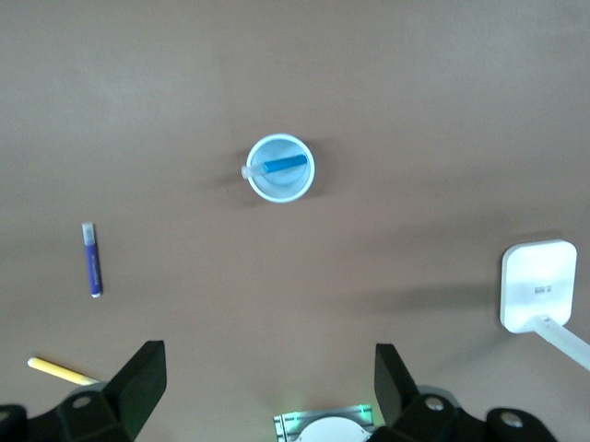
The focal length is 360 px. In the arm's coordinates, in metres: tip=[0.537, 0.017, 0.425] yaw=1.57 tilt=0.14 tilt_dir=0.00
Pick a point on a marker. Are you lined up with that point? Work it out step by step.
Marker: at (284, 165)
Where the gripper would land: (286, 204)
Error right in the image: about -0.003 m
Error up in the image: about 0.050 m
Image right, in the arm's axes = (cos(yaw), sin(yaw)) = (cos(1.57), sin(1.57)) = (0.001, 1.000)
Image up, in the arm's axes = (-sin(yaw), cos(yaw)) = (-1.000, 0.001)
Move = error right * image right + error up * image up = -0.003 * (0.001, 1.000) + 0.050 * (-1.000, 0.001) = (-0.050, -0.003) m
Goal = tip + move = (0.537, 0.017) + (-0.050, -0.003) = (0.487, 0.014) m
Distance to move = sqrt((-0.050)^2 + (-0.003)^2) = 0.050 m
Lined up (within 0.02 m)? 0.050 >= 0.02, so no
